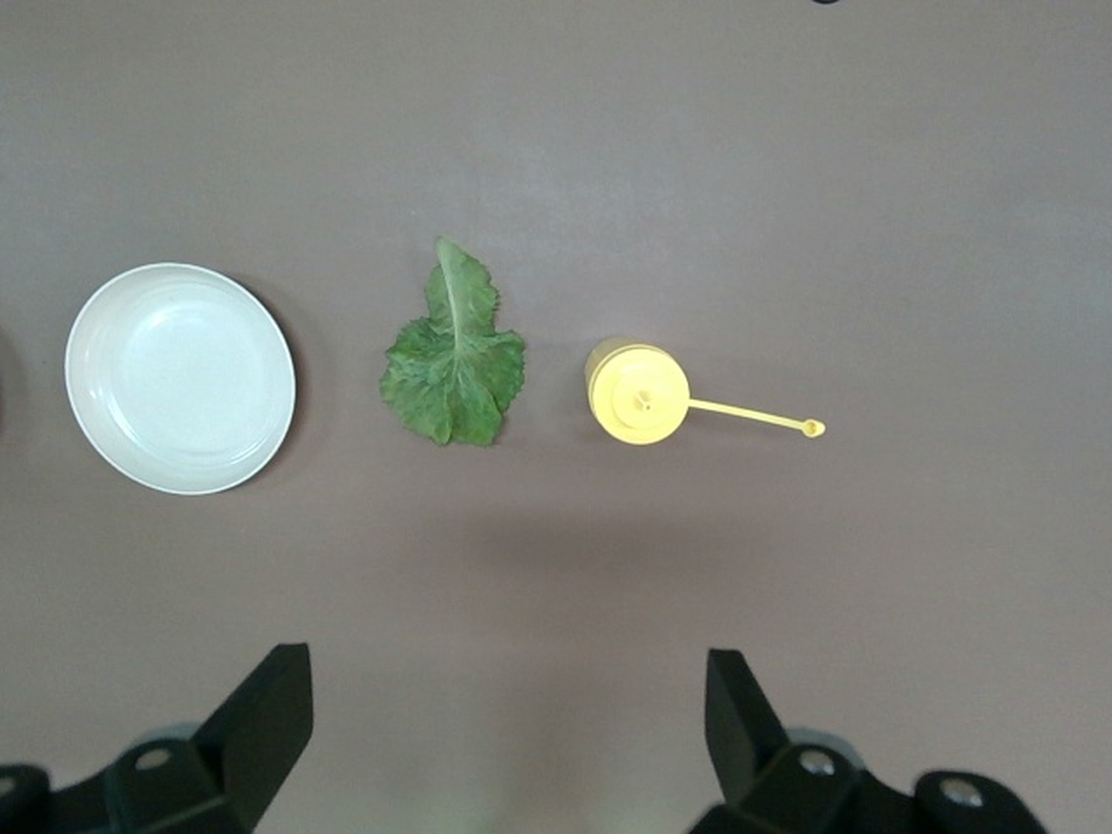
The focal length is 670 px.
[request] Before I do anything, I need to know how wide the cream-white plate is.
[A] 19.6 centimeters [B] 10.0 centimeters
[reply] A
